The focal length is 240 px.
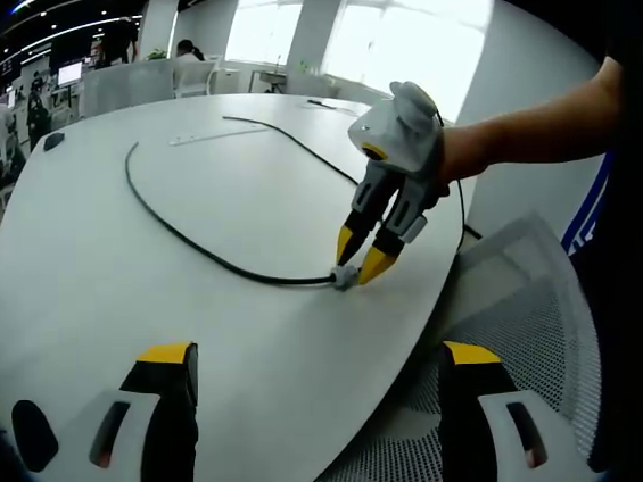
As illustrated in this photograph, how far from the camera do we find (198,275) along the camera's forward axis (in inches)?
8.83

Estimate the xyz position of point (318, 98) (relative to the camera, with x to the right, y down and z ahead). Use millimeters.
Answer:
(-20, -995, 1470)

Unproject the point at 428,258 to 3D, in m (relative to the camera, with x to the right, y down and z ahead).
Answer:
(0.168, 0.028, 0.352)

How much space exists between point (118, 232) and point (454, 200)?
2.435 feet

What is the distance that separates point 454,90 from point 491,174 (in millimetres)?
939

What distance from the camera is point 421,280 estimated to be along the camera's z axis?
0.31 metres

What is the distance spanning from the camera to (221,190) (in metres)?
0.35

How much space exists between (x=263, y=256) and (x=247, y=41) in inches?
185.64

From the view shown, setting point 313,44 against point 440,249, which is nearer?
point 440,249

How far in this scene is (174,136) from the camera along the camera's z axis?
0.47 m

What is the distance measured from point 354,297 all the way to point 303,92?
6.236 feet

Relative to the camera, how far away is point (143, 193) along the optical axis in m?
0.29

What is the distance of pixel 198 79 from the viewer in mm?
2160

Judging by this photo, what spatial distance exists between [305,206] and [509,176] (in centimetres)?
246.0

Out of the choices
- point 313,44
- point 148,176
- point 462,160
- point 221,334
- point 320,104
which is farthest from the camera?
point 313,44

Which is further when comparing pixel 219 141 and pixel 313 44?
pixel 313 44

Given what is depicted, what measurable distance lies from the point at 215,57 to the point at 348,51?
194.1 centimetres

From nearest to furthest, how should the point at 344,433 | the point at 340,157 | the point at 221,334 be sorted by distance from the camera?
the point at 344,433
the point at 221,334
the point at 340,157

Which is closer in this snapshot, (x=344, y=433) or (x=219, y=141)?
(x=344, y=433)

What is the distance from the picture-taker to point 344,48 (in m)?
2.36

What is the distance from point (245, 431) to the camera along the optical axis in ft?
0.43

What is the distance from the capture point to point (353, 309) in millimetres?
246

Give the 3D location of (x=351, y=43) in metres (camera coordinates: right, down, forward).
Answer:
(0.387, -2.490, 2.270)
